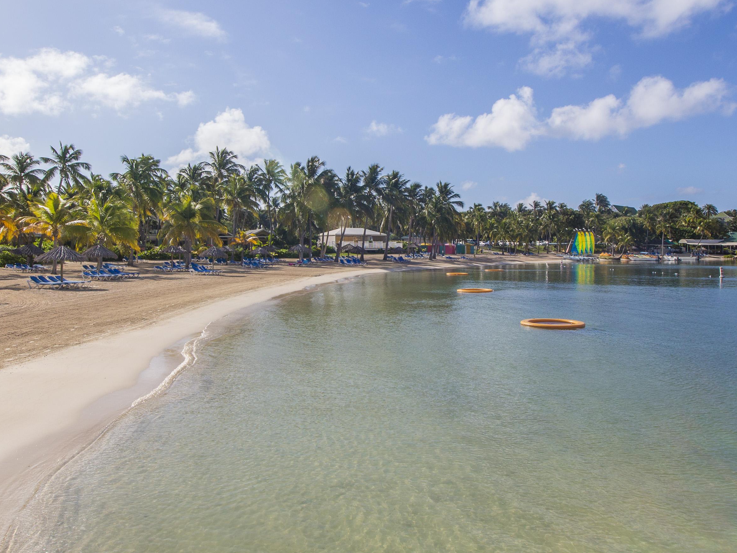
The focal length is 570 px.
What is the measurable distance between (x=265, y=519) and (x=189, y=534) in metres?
0.89

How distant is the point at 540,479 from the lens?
841cm

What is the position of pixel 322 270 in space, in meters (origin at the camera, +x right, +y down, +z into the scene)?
(-4.50, -0.60, 55.96)

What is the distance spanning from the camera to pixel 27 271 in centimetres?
4333

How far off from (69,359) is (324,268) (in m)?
46.0

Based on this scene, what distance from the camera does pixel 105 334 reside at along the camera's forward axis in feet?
60.5

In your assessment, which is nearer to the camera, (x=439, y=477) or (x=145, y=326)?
(x=439, y=477)

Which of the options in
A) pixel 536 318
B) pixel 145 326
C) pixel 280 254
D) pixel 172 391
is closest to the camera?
pixel 172 391

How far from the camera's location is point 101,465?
8.64 meters

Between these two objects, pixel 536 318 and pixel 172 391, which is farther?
pixel 536 318

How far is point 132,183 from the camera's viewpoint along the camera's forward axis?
5383cm

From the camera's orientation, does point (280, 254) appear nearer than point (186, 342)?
No

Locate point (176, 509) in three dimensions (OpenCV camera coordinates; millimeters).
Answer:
(-2414, 2922, 7378)

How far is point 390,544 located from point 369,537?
27 cm

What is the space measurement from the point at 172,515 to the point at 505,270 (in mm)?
65277

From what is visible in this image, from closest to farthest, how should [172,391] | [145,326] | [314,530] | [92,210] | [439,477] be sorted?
[314,530], [439,477], [172,391], [145,326], [92,210]

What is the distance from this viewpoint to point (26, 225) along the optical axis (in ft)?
153

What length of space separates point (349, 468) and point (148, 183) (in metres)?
52.1

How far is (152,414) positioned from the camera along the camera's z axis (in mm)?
11181

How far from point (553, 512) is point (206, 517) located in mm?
4357

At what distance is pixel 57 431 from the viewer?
983 cm

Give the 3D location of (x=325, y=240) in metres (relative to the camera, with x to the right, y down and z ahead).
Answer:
(-5.91, -5.05, 79.37)

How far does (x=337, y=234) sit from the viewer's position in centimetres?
7862
